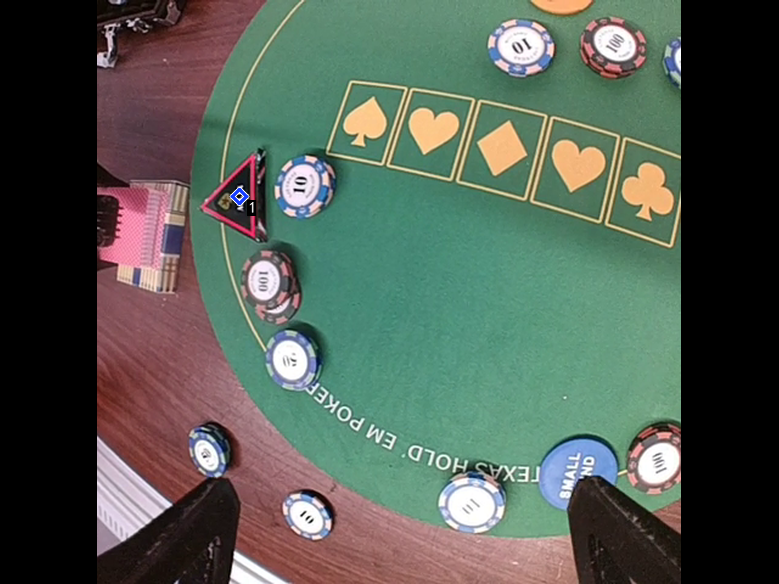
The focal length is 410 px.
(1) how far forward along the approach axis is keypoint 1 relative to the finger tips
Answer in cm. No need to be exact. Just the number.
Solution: 21
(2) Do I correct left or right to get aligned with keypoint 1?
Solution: left
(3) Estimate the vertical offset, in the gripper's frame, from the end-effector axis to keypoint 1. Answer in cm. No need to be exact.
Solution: up: 4
